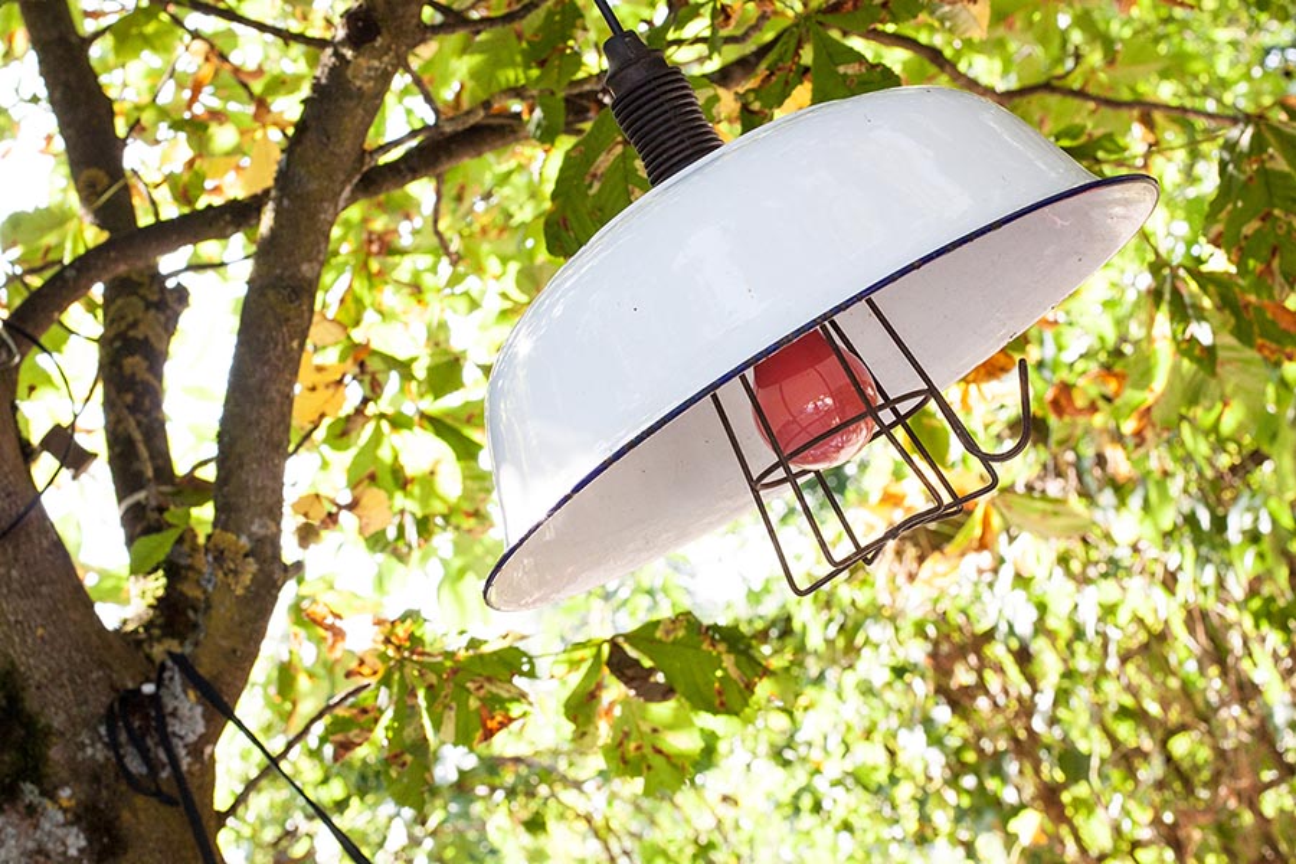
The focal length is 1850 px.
Find the depth of the blue rim of lamp shade.
77.8 centimetres

I'm curious how wide the black rubber cord grip is.
4.4 centimetres

For the tree branch at (242, 221) and the black rubber cord grip, whose distance to the camera is larger?
The tree branch

